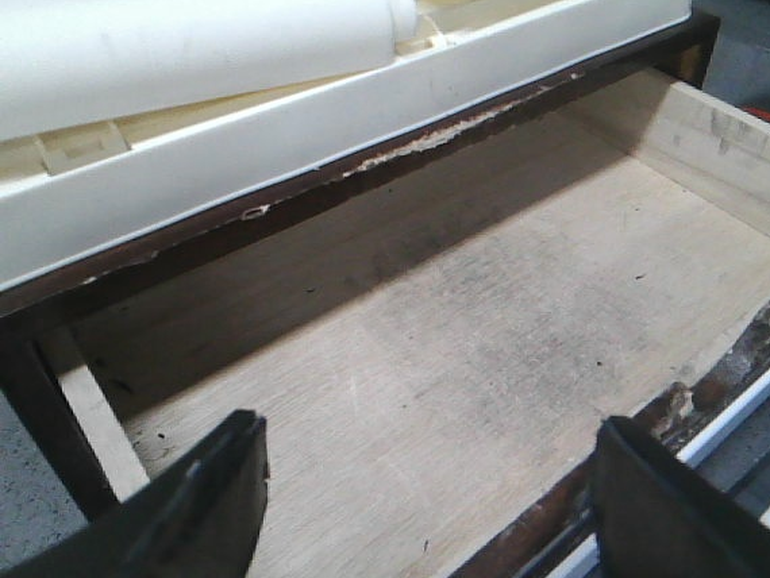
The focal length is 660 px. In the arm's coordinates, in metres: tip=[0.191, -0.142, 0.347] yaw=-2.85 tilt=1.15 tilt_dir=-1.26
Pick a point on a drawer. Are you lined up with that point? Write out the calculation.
Drawer: pixel (434, 340)
Going straight down, the gripper lands at: (431, 573)
Offset right in the image ≈ 0.000 m
Offset up in the image ≈ 0.121 m
Image right, in the arm's axes = (cos(yaw), sin(yaw)) = (cos(-2.85), sin(-2.85)) = (-0.958, -0.287)
Image up, in the arm's axes = (-sin(yaw), cos(yaw)) = (0.287, -0.958)
Move = offset right × image right + offset up × image up = 0.000 × (-0.958, -0.287) + 0.121 × (0.287, -0.958) = (0.035, -0.116) m
New position = tip + move = (0.191, -0.142) + (0.035, -0.116) = (0.226, -0.258) m
Distance to move = √(0.035² + (-0.116)²) = 0.121 m
Lined up (within 0.02 m)? 0.121 ≥ 0.02, so no
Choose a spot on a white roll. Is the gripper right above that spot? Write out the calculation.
White roll: pixel (97, 47)
Going straight down, the gripper lands at: (431, 573)
Offset right in the image ≈ -0.084 m
Offset up in the image ≈ 0.098 m
Image right, in the arm's axes = (cos(yaw), sin(yaw)) = (cos(-2.85), sin(-2.85)) = (-0.958, -0.287)
Image up, in the arm's axes = (-sin(yaw), cos(yaw)) = (0.287, -0.958)
Move = offset right × image right + offset up × image up = -0.084 × (-0.958, -0.287) + 0.098 × (0.287, -0.958) = (0.109, -0.070) m
New position = tip + move = (0.191, -0.142) + (0.109, -0.070) = (0.300, -0.212) m
Distance to move = √(0.109² + (-0.070)²) = 0.130 m
Lined up (within 0.02 m)? 0.130 ≥ 0.02, so no
